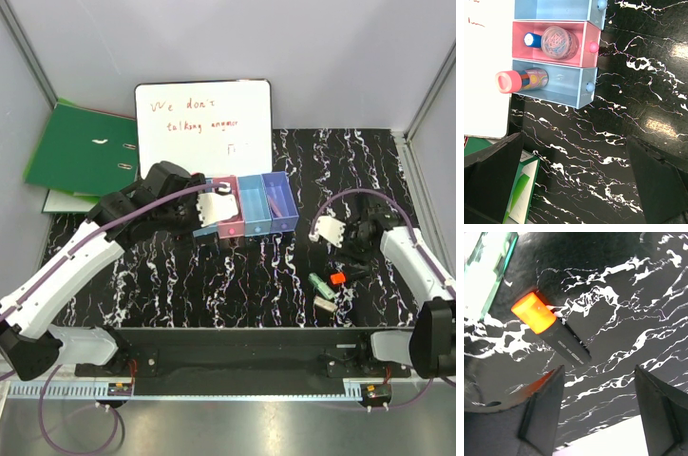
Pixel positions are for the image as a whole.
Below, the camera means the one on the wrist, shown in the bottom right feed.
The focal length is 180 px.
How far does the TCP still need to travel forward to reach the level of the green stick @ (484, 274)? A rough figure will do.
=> 6 centimetres
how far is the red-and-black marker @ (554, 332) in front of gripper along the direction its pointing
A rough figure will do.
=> 5 centimetres
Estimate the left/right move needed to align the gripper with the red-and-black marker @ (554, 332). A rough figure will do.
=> 4 centimetres to the left
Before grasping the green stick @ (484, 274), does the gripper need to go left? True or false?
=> true
